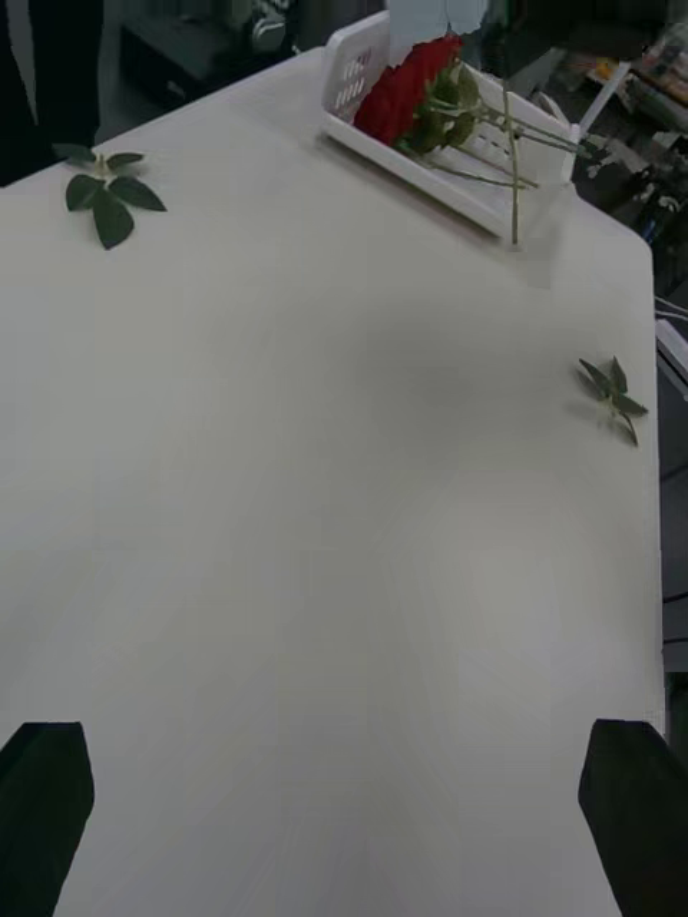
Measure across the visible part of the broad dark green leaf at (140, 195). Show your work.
Real size ≈ 5.5 cm
Endpoints: (114, 182), (165, 207)
Size in the image = √((165 - 114)² + (207 - 182)²) = 57 px
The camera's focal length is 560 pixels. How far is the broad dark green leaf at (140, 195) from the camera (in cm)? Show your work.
Depth = focal length × real size / size in the image = 560 × 5.5 / 57 = 54.0 cm
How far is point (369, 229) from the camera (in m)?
0.711
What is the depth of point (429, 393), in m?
0.572
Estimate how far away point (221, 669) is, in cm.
34.9
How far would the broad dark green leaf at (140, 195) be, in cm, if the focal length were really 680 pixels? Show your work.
Depth = focal length × real size / size in the image = 680 × 5.5 / 57 = 65.6 cm
